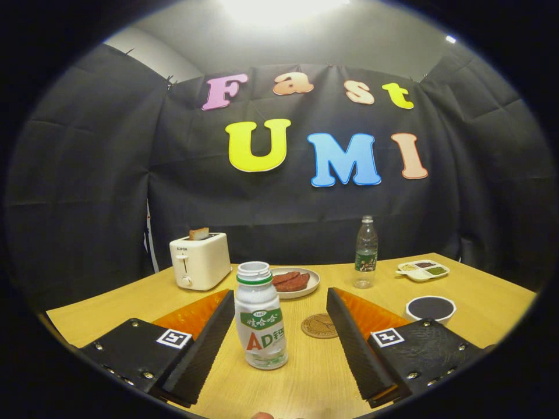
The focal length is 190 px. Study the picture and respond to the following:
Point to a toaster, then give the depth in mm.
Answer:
(200,261), 437 mm

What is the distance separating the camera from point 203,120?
839 millimetres

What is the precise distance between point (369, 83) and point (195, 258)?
50.03 inches

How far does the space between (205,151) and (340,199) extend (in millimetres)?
674

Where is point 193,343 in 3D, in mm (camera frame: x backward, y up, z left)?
(-64, -75, 44)

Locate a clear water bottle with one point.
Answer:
[366,252]

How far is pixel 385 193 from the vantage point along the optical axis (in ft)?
2.50

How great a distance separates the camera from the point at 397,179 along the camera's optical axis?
2.481 feet

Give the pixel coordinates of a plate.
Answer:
(315, 281)

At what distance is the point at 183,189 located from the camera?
0.82 meters

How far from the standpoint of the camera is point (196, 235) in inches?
20.13

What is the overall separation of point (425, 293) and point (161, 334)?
0.50 m

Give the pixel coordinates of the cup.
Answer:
(431,308)

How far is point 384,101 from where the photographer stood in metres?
0.77

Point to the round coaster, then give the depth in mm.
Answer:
[320, 326], 259 mm

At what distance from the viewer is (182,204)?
0.81 metres

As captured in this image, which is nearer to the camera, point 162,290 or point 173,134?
point 162,290

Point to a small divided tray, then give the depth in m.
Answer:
[423,269], 0.456 m

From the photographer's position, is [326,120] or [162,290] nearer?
[162,290]

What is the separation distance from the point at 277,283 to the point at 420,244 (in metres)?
0.75

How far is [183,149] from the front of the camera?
0.83 meters

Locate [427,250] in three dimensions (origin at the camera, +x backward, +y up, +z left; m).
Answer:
(-0.723, -0.227, -0.740)

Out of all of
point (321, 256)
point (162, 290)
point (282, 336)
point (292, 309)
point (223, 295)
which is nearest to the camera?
point (223, 295)
